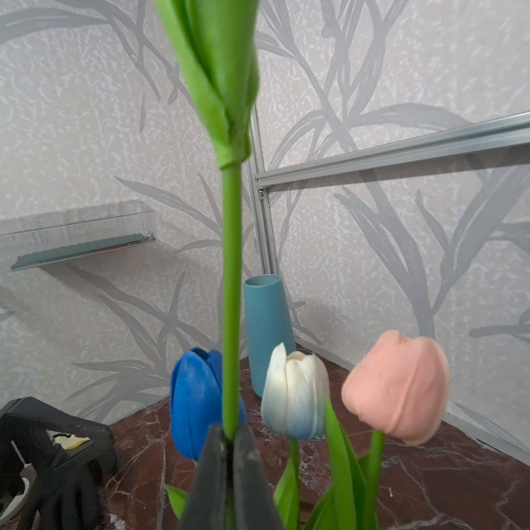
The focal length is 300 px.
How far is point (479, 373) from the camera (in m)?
0.44
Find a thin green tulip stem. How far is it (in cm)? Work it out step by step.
Pixel: (232, 175)
Endpoints: (232, 164), (232, 440)
Size in pixels = 440 - 164 = 276 px
Real size ≈ 7.0 cm
Distance from the camera = focal length × real size / size in pixels = 300 × 7.0 / 276 = 7.6 cm
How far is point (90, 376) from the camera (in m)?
0.65
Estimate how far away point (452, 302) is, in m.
0.45
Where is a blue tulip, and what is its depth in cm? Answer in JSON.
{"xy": [196, 374], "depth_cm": 12.5}
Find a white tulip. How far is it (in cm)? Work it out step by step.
Pixel: (296, 392)
Endpoints: (264, 387), (329, 396)
Size in pixels = √((329 - 264)² + (396 - 387)²) = 66 px
Real size ≈ 3.4 cm
Distance from the camera = focal length × real size / size in pixels = 300 × 3.4 / 66 = 15.5 cm
